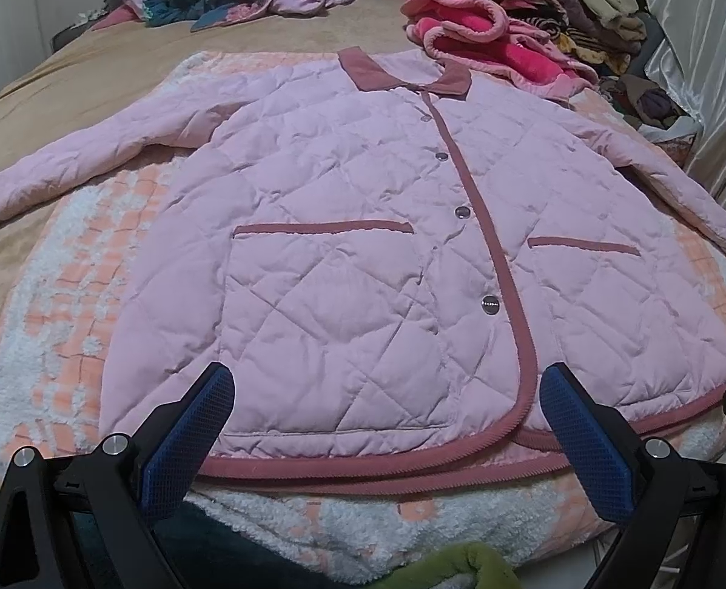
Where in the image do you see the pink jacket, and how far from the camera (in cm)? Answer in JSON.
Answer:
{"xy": [384, 256], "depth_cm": 27.6}

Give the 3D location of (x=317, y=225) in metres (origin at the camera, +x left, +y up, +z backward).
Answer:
(0.037, 0.055, -0.295)

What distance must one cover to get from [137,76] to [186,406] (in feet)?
2.892

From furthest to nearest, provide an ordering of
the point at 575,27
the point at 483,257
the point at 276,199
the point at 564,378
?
the point at 575,27, the point at 276,199, the point at 483,257, the point at 564,378

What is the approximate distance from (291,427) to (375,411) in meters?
0.051

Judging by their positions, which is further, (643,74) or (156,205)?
(643,74)

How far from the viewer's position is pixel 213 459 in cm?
20.1

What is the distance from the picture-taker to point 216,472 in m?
0.198

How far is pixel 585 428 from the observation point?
78 mm

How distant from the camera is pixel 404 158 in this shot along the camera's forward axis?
1.237ft

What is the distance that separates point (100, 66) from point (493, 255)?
1128 millimetres

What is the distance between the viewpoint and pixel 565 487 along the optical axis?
229mm

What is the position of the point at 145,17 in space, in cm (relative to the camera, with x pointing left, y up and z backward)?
(88.8, 105.8, -97.4)

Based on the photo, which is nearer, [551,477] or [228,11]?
[551,477]

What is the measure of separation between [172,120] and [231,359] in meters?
0.333

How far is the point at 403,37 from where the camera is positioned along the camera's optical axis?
821 mm

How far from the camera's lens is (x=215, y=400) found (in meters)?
0.101

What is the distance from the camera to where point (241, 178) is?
0.333 m
